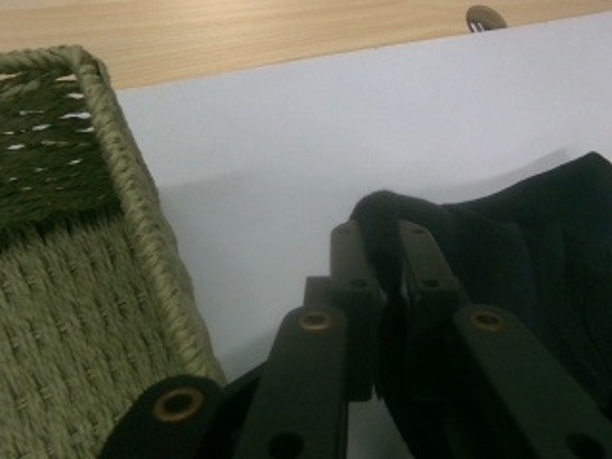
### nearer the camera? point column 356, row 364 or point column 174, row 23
Point column 356, row 364

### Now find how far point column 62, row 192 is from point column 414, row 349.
0.184 meters

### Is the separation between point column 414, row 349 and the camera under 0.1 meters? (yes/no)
Yes

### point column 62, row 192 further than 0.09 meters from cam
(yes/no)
Yes

